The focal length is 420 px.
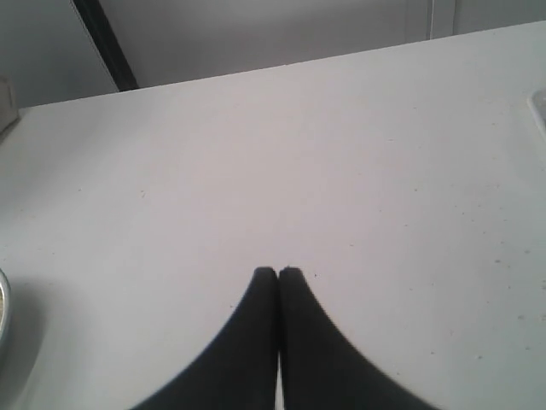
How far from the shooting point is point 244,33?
2.880 ft

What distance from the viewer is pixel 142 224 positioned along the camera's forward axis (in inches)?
19.75

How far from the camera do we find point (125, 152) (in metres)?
0.630

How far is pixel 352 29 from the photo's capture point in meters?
0.858

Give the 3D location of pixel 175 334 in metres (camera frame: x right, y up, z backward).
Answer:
(-0.087, -0.133, -0.380)

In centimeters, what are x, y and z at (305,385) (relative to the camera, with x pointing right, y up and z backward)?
(0.5, -3.1, -6.5)

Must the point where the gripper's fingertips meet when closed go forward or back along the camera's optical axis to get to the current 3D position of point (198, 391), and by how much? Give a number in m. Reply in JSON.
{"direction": "back", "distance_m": 0.057}

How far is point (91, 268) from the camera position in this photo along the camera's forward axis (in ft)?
1.517

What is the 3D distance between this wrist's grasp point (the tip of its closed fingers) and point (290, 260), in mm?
300

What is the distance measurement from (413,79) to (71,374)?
21.77 inches

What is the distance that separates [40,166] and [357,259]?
513 mm

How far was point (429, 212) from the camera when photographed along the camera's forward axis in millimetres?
428

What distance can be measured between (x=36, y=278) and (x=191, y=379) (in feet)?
1.566

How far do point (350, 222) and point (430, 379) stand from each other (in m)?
0.168

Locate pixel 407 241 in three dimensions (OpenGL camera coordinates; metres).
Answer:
(0.130, -0.053, -0.406)

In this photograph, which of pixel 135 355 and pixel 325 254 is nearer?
pixel 135 355

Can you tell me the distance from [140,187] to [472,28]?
708 mm

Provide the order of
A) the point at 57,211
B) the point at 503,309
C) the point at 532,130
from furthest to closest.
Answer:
the point at 57,211 > the point at 532,130 > the point at 503,309

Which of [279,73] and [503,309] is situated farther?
[279,73]

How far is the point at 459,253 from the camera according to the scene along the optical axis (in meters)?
0.385

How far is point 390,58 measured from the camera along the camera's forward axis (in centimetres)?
67.4

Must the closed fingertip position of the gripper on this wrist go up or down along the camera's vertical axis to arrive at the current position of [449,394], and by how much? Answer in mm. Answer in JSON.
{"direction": "down", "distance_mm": 115}

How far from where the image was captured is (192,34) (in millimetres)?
888

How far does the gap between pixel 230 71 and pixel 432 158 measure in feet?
1.889

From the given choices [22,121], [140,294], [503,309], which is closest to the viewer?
[503,309]

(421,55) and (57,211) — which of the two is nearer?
(57,211)

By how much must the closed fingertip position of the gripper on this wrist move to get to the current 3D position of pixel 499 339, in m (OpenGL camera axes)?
(0.171, -0.084, -0.202)
